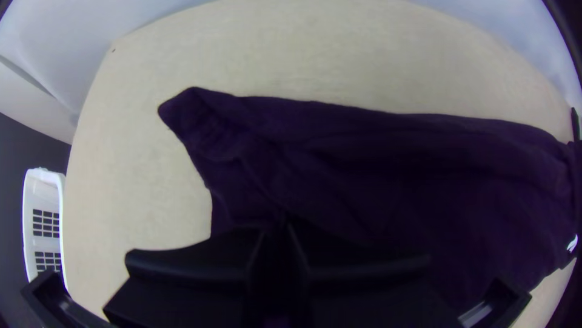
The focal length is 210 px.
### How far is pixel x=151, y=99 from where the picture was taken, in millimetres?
approx. 131 mm

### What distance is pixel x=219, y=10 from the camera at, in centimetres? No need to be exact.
approx. 14 cm

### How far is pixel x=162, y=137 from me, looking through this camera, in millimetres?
approx. 123 mm

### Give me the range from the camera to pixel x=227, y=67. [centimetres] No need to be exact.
approx. 12 cm

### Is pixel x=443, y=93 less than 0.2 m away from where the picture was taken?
yes

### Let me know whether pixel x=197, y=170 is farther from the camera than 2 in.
yes

